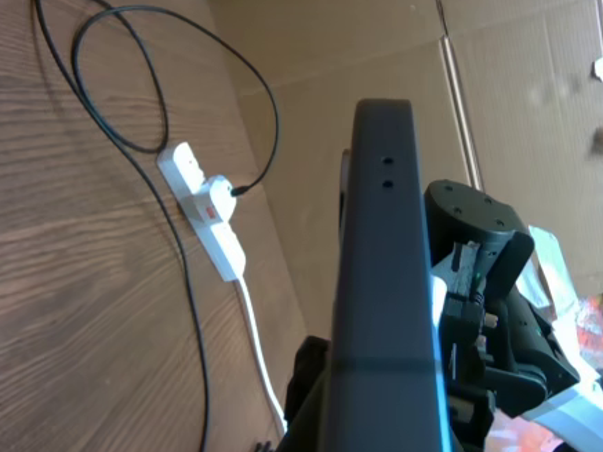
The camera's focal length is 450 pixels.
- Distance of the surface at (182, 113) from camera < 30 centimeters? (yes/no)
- no
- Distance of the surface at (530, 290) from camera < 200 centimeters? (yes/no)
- yes
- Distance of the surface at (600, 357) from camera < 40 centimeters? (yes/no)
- no
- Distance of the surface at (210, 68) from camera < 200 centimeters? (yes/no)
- yes
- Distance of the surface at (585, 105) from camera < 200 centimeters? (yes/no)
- yes
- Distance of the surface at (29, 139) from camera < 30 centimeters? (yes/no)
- no
